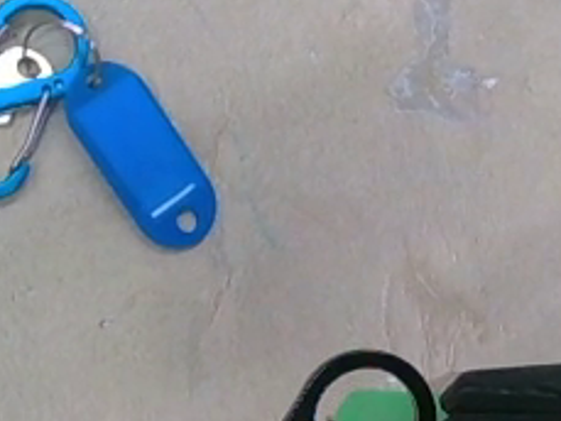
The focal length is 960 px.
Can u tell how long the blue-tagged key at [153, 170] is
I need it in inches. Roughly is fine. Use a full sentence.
The longest visible dimension of the blue-tagged key at [153, 170] is 2 inches.
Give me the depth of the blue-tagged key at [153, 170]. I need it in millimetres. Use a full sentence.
From the viewpoint of this photo, the blue-tagged key at [153, 170] is 232 millimetres away.
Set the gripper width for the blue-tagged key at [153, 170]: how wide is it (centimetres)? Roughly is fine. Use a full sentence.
The blue-tagged key at [153, 170] is approximately 2 centimetres in width.
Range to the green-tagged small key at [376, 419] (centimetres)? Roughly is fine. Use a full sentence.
Looking through the camera, the green-tagged small key at [376, 419] is about 15 centimetres away.
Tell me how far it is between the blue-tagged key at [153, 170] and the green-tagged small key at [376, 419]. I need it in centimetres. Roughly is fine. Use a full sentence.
Measured in 3D, the distance from the blue-tagged key at [153, 170] to the green-tagged small key at [376, 419] is 11 centimetres.
